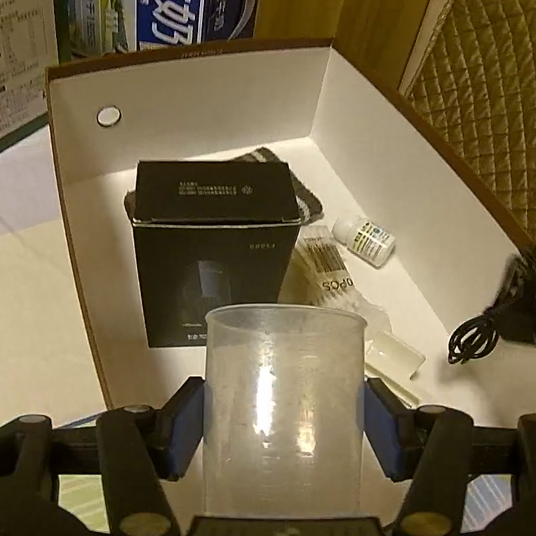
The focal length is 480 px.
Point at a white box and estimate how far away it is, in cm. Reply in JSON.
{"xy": [347, 137], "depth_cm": 40.7}
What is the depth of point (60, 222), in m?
0.354
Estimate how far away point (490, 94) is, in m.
0.648
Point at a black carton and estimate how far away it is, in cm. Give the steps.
Pixel: (215, 227)
Edges: (135, 254), (292, 247)
Apparent span = √((292 − 135)² + (254 − 247)²) = 157 px
Physical span ≈ 7.6 cm
Distance from the camera = focal length × physical span ÷ apparent span = 480 × 7.6 ÷ 157 = 23.2 cm
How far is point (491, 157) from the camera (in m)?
0.679
